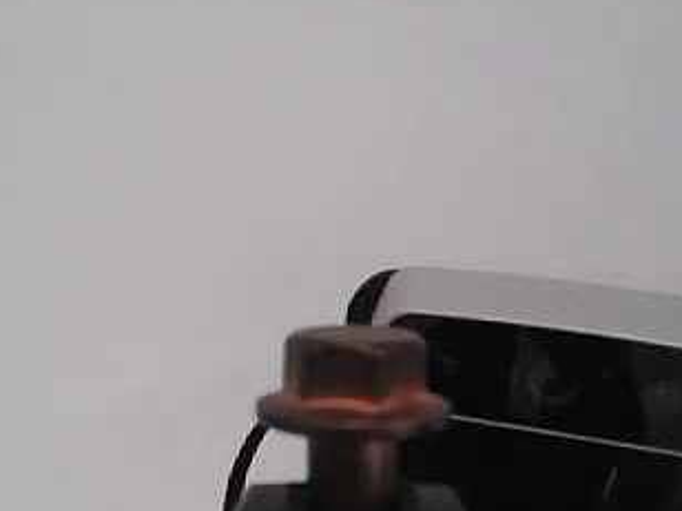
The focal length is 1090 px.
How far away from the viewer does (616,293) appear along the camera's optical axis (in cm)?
21.2

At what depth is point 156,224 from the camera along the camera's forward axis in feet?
2.110

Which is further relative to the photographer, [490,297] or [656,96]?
[656,96]

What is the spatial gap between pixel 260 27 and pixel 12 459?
0.308 metres

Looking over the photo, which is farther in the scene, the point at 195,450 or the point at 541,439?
the point at 195,450

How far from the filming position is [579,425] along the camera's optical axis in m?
0.206

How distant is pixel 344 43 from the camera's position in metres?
0.614

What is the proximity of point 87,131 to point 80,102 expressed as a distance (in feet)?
0.055

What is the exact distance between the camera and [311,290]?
64.7cm

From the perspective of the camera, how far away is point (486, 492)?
21.8 cm

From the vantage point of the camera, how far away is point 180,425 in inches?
26.35

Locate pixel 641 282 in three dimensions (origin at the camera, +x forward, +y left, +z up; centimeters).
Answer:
(63.5, -17.4, -1.6)

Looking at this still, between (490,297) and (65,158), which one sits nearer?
(490,297)

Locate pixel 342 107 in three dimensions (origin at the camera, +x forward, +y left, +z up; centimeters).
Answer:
(62.2, -0.1, 8.4)

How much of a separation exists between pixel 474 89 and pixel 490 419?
42.7cm

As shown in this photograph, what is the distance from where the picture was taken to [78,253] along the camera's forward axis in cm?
65.0

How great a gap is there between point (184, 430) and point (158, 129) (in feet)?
0.606

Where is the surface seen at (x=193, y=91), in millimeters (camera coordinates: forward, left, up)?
(625, 84, 93)

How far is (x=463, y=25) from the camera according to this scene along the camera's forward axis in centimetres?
60.7

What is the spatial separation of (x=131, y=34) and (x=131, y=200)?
9.5 cm

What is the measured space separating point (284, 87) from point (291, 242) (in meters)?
0.090
